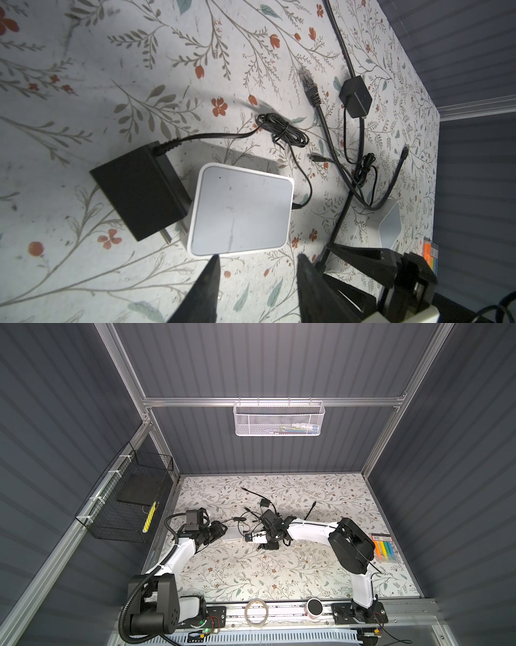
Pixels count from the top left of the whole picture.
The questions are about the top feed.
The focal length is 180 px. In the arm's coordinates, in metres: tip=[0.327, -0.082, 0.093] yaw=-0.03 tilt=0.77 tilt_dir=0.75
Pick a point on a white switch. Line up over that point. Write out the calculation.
White switch: pixel (240, 209)
Where the gripper would land: (212, 234)
Gap right in the picture ≈ 0.025 m
Gap up in the picture ≈ 0.015 m
Picture right, in the arm's axes = (cos(yaw), sin(yaw)) = (cos(-0.03), sin(-0.03)) = (1.000, -0.030)
Picture up, in the arm's axes = (-sin(yaw), cos(yaw)) = (0.030, 1.000)
Move = gap right · picture right + gap up · picture up = 0.025 · (1.000, -0.030) + 0.015 · (0.030, 1.000) = (0.025, 0.014) m
Target = tip + move = (0.327, -0.082) + (0.025, 0.014) = (0.352, -0.068) m
Distance to move = √(0.025² + 0.014²) = 0.029 m
Already lined up (within 0.02 m)? 0.029 ≥ 0.02, so no
